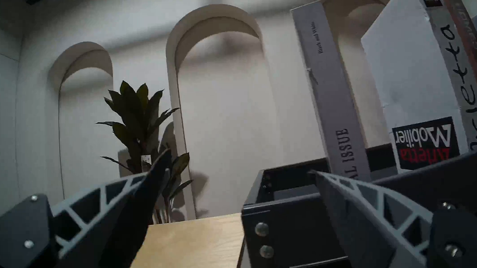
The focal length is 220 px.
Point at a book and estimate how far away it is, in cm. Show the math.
Location: (340, 127)
Opposite edges: (312, 98), (350, 89)
Apparent size = sqrt((350 - 312)^2 + (98 - 89)^2) = 39 px
Actual size ≈ 4.3 cm
Distance from the camera = focal length * actual size / apparent size = 220 * 4.3 / 39 = 24.3 cm
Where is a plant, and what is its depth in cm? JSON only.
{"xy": [137, 110], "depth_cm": 138.7}
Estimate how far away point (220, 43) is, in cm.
192.3
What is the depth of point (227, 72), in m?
1.868
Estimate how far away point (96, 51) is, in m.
2.024
